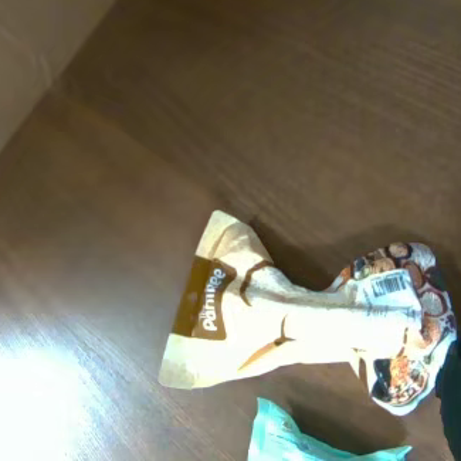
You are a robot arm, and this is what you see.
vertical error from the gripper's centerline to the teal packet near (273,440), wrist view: 232 mm down
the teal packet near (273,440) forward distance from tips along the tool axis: 158 mm
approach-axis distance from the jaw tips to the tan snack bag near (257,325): 212 mm
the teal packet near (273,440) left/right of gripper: right
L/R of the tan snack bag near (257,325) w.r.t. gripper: right
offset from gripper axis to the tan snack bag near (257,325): 34 mm right, 169 mm down
